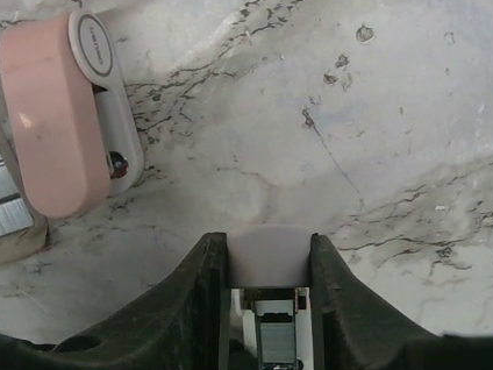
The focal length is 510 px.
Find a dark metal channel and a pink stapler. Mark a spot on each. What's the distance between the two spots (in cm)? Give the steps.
Dark metal channel: pixel (278, 348), depth: about 18.6 cm
Pink stapler: pixel (55, 115), depth: about 15.4 cm
Difference in the image plane: about 10.6 cm
Depth difference = 18.6 - 15.4 = 3.2 cm
Straight-line distance = sqrt(difference in the image plane^2 + depth difference^2) = sqrt(10.6^2 + 3.2^2) = 11.1 cm
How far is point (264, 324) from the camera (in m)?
0.180
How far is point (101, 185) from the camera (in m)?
0.161
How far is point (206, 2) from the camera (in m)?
0.175
